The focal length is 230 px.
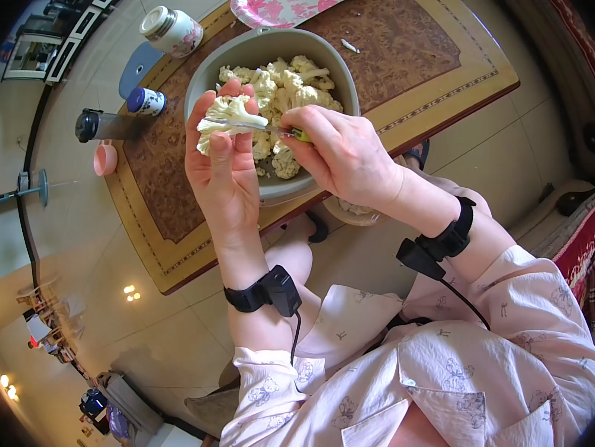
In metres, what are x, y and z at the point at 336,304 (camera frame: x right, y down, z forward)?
(0.073, 0.156, 0.413)

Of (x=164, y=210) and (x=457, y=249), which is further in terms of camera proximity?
(x=164, y=210)

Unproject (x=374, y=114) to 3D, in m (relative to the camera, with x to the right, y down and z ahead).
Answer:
(0.131, -0.186, 0.344)

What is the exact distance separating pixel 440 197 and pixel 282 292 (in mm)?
207

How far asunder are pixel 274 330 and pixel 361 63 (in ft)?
1.521

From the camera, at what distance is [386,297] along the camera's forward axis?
0.417 meters

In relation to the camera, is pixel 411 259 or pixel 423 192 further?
pixel 411 259

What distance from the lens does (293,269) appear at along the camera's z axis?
450mm

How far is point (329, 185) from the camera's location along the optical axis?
0.205 m

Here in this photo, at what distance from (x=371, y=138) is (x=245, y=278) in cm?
20.4

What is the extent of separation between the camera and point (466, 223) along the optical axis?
206mm

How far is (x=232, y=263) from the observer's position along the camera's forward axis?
9.94 inches

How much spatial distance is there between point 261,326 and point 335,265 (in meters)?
0.541

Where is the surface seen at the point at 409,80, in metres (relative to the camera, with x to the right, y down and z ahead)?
(0.200, -0.259, 0.317)

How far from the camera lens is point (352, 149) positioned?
0.559 feet

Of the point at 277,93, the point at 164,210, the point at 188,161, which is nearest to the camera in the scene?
the point at 188,161

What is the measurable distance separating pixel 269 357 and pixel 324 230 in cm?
54.1

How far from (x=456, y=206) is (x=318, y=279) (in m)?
0.684

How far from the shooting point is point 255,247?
26.5 centimetres

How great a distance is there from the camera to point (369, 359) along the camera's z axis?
273 mm

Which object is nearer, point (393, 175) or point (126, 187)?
point (393, 175)

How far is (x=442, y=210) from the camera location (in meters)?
0.209

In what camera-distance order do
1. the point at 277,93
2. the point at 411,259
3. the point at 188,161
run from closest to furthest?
the point at 188,161 < the point at 411,259 < the point at 277,93
